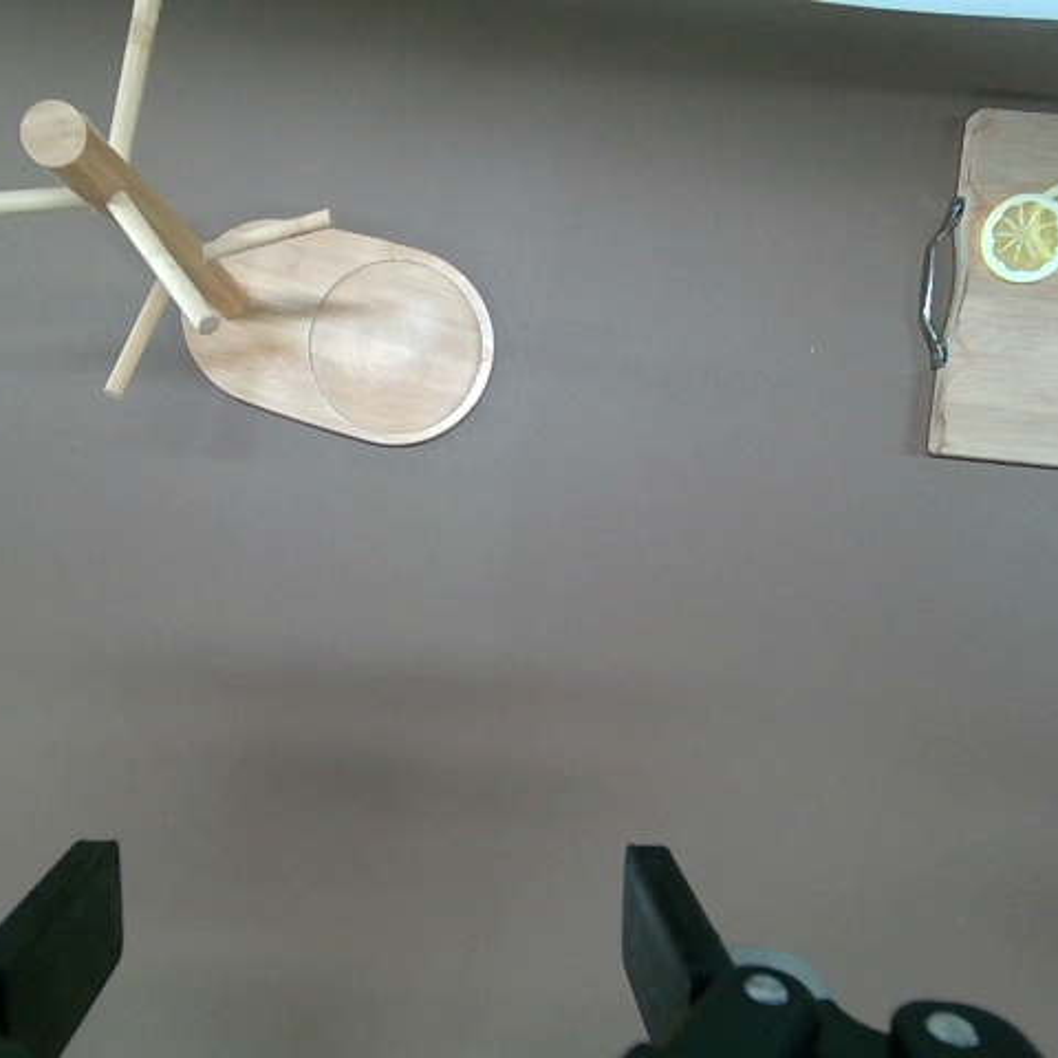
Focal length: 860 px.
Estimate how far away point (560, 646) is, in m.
0.615
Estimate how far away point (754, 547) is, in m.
0.610
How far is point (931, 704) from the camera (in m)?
0.617
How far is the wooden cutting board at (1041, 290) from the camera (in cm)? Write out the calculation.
Physical span ≈ 23.4 cm
Endpoints: (1027, 462), (1057, 115)
Span in pixels = √((1057 - 1027)² + (462 - 115)²) = 348 px
Depth = focal length × physical span / span in pixels = 860 × 23.4 / 348 = 57.8 cm
